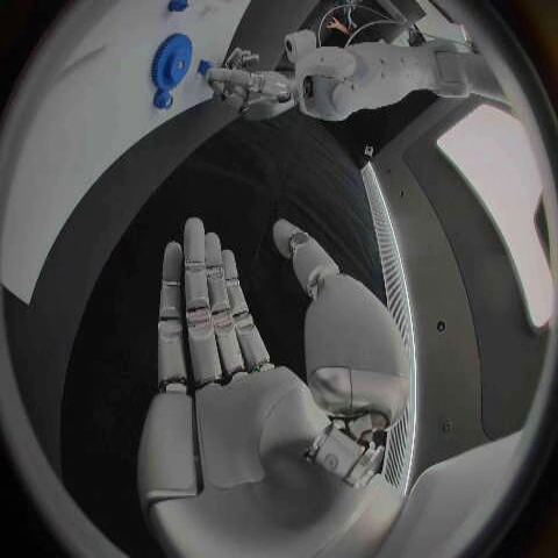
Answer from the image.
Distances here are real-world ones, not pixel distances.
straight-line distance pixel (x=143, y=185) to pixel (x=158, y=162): 0.044m.
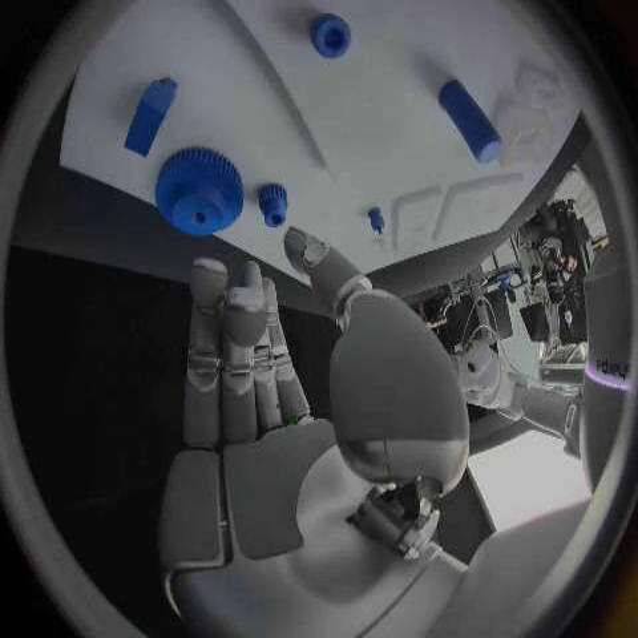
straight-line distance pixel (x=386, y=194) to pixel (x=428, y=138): 0.061m.
